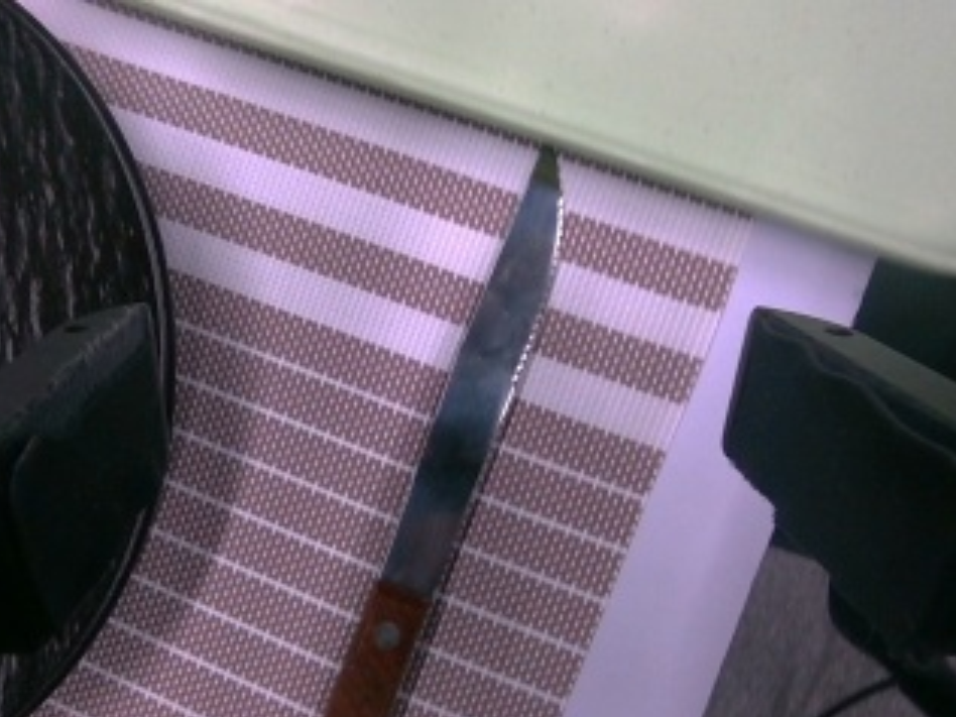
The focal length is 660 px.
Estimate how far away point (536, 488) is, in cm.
15.3
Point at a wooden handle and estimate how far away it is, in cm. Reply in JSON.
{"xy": [370, 661], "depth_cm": 14.7}
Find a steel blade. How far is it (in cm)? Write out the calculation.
Location: (497, 352)
Endpoints: (401, 585), (558, 192)
Apparent size = sqrt((558 - 401)^2 + (585 - 192)^2) = 423 px
Physical size ≈ 9.5 cm
Distance from the camera = focal length * physical size / apparent size = 660 * 9.5 / 423 = 14.8 cm
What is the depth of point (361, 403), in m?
0.158
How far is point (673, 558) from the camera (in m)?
0.150
